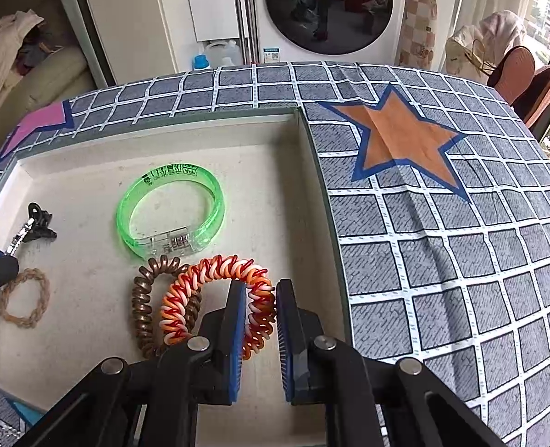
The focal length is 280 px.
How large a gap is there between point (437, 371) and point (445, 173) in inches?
6.37

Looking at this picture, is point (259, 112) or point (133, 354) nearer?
point (133, 354)

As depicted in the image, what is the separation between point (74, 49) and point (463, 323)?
1257 mm

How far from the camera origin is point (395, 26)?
88.8cm

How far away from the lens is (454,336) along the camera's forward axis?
0.452 feet

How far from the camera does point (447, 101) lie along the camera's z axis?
0.274 m

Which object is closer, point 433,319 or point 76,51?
point 433,319

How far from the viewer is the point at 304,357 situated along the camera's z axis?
72 mm

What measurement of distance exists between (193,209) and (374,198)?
130 millimetres

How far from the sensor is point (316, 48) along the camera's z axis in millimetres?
1002

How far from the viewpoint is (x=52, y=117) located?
0.290m

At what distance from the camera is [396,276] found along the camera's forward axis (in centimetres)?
16.3

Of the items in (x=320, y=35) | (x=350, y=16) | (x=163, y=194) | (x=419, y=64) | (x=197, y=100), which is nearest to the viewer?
(x=163, y=194)

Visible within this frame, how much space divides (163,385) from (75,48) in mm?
1200

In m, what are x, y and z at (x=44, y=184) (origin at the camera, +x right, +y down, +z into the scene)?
(-0.231, -0.038, 0.213)

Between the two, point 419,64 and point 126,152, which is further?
point 419,64

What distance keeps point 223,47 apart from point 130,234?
1.187 metres

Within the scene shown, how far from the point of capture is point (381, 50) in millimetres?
989

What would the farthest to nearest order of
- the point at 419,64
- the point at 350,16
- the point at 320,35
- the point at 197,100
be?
1. the point at 419,64
2. the point at 320,35
3. the point at 350,16
4. the point at 197,100

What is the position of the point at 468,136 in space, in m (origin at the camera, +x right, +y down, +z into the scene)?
(0.209, -0.090, 0.240)

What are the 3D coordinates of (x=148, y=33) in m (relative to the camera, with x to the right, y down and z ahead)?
(-0.406, -0.623, 0.703)

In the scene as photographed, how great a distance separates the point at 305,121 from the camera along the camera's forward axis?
0.622 ft

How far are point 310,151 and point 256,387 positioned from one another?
14.4 centimetres
